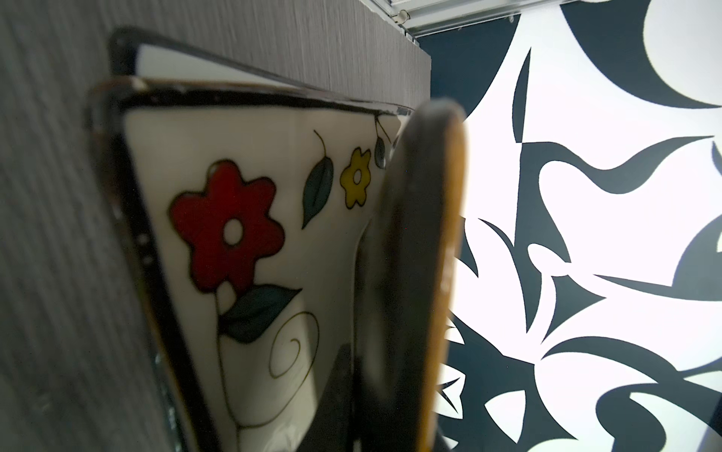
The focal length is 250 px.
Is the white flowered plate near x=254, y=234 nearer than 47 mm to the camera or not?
nope

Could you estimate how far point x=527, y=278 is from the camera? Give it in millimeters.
384 mm

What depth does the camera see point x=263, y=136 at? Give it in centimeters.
8.5 cm

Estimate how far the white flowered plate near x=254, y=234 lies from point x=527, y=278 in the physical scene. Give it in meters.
0.416 m

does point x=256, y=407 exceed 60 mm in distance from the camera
yep

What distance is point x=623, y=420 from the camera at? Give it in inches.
14.8 in

